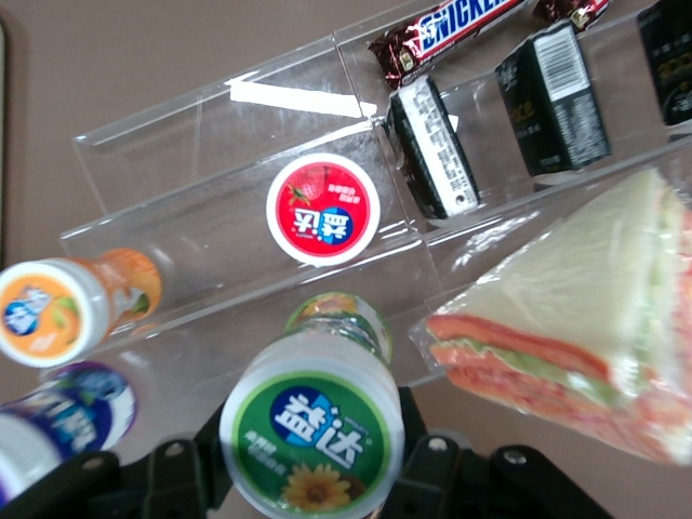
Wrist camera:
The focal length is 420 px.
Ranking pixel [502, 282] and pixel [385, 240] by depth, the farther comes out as pixel [385, 240].
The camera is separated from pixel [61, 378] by 0.210 m.
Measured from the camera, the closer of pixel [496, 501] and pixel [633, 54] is pixel [496, 501].
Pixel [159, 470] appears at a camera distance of 0.096 m.
